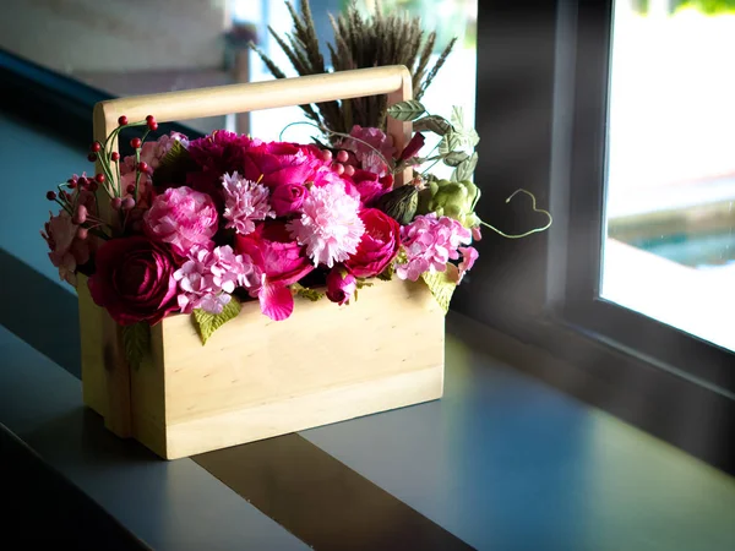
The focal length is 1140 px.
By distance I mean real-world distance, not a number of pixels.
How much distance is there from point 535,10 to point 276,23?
96 cm

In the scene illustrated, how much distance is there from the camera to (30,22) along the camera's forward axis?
10.1 ft

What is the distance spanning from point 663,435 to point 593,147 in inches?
15.3

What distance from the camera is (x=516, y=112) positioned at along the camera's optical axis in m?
1.56

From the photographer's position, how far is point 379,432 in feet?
4.46

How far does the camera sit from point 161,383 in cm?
125

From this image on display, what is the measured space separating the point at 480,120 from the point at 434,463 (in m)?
0.55

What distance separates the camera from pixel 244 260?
3.97ft

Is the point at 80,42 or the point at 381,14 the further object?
the point at 80,42

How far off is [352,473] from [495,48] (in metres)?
0.64

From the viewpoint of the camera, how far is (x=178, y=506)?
3.91ft

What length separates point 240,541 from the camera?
3.71ft

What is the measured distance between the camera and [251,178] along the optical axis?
4.11 ft

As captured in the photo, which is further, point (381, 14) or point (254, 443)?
point (381, 14)

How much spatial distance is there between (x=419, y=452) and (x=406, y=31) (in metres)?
0.59

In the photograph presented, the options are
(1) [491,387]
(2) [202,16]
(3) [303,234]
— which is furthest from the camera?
(2) [202,16]

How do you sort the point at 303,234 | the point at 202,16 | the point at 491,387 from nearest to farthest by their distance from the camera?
the point at 303,234, the point at 491,387, the point at 202,16

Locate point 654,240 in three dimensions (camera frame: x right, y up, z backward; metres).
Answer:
(0.36, 0.04, -1.44)

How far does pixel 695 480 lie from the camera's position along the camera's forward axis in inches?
49.6

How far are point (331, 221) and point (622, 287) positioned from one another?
472 mm

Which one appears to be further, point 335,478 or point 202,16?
point 202,16

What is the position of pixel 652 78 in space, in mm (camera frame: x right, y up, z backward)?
(352, 243, -1405)

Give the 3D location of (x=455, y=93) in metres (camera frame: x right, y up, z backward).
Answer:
(0.14, 0.28, -1.75)
